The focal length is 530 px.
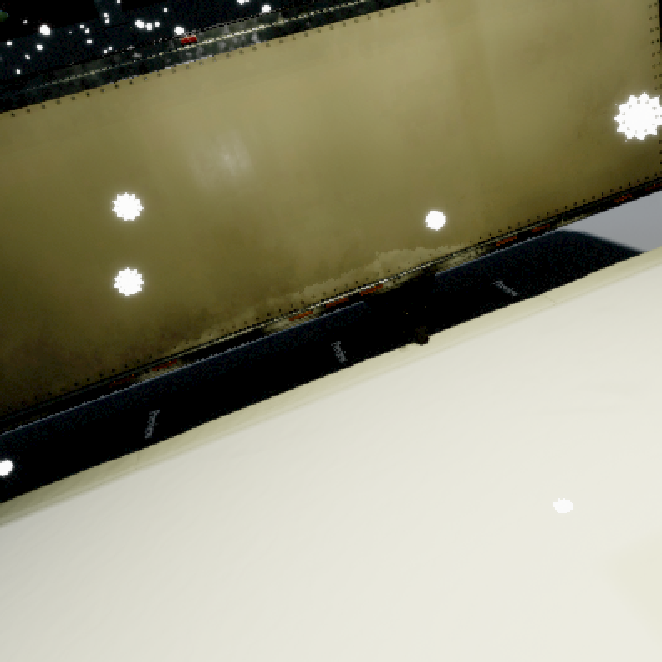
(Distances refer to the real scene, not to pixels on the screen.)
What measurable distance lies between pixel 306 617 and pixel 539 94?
5078 mm

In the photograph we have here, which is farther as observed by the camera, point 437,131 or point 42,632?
point 437,131

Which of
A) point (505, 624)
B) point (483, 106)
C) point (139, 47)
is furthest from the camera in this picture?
point (483, 106)

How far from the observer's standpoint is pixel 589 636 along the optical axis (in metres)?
3.00

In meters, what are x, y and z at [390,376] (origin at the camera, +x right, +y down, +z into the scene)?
(0.67, 0.47, 5.89)

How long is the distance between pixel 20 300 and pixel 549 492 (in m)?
4.71

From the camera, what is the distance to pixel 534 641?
3073 millimetres

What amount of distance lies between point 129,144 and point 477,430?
3.92 meters

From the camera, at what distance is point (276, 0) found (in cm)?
2248

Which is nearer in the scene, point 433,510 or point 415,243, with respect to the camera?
point 433,510

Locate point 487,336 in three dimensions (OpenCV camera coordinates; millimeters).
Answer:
(1795, 45, 6000)

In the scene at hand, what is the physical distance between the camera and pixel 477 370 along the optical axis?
5.49 metres

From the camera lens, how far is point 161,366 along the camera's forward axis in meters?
5.48

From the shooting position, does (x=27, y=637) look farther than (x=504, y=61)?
No

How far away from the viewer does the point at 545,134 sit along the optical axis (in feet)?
17.5

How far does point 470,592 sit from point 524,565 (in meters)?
0.38

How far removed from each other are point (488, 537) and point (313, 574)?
4.12ft

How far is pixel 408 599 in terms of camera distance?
3.56 m

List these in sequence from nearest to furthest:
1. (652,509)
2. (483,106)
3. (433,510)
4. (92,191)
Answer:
(652,509) < (433,510) < (92,191) < (483,106)

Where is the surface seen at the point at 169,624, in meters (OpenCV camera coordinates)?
(-1.09, 1.99, 4.03)

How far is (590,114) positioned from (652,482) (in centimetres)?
382

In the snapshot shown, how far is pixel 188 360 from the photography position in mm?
5512

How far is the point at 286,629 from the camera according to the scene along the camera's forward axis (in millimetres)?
3673
